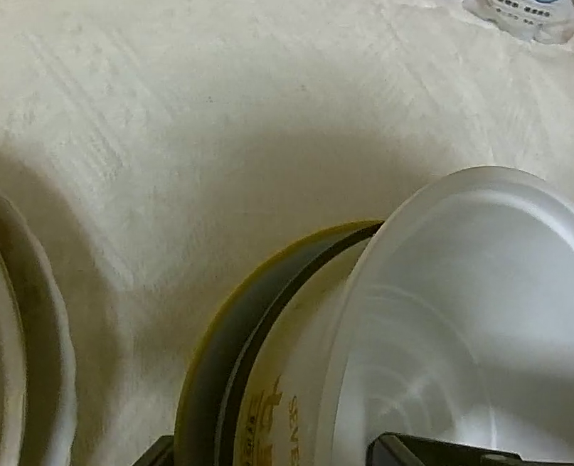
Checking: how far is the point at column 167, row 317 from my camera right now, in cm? 21.2 cm
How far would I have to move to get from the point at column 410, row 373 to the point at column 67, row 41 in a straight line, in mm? 221 mm
